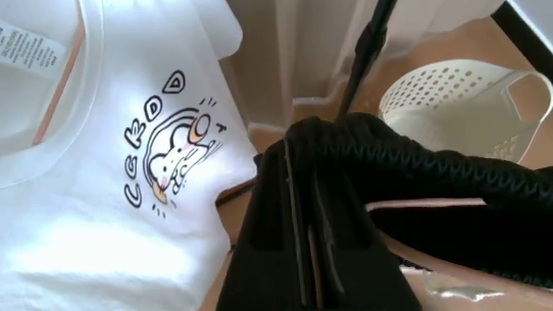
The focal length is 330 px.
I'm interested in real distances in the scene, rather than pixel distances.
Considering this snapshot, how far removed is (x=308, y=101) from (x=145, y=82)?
100.1 centimetres

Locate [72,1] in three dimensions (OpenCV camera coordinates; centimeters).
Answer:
(-14.4, -10.9, 23.5)

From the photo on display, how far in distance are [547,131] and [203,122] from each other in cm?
136.9

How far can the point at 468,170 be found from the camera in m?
0.111

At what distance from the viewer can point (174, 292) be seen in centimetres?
49.9

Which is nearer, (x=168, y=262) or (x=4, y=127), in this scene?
(x=4, y=127)

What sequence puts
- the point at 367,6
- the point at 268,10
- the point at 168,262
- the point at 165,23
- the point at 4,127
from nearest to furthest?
1. the point at 4,127
2. the point at 165,23
3. the point at 168,262
4. the point at 268,10
5. the point at 367,6

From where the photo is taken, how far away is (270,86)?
0.962 m

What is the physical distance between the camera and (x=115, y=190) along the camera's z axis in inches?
13.30

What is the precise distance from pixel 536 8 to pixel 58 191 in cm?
162.9

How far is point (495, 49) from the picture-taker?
4.582 feet

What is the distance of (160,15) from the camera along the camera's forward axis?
0.338 m

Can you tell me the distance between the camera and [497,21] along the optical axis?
143.9 cm

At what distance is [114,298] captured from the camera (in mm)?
322

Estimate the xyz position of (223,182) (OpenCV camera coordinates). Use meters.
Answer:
(-0.123, 0.063, 0.787)

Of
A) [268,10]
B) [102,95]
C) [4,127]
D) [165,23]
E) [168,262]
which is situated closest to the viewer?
[4,127]

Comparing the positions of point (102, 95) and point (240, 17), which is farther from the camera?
point (240, 17)

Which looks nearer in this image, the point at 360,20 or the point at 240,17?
the point at 240,17

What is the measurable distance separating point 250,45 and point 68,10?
0.567 meters

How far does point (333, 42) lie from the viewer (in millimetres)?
938

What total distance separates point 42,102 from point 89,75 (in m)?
0.048

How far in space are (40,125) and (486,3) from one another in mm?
1542

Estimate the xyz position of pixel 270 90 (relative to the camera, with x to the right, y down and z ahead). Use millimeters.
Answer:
(-15, -191, 983)
